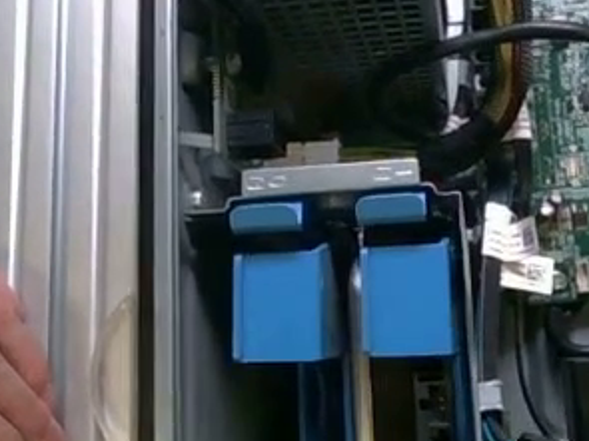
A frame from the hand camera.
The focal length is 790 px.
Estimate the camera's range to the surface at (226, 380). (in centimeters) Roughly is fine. The camera sees the surface at (226, 380) at a depth of 22 cm.
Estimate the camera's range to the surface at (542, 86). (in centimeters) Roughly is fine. The camera sees the surface at (542, 86) at a depth of 32 cm.
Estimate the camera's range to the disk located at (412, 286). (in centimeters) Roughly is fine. The camera sees the disk located at (412, 286) at a depth of 19 cm.
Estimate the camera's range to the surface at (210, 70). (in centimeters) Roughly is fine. The camera sees the surface at (210, 70) at a depth of 22 cm.
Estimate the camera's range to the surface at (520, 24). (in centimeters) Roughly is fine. The camera sees the surface at (520, 24) at a depth of 24 cm.
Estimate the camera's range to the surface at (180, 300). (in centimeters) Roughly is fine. The camera sees the surface at (180, 300) at a depth of 19 cm.
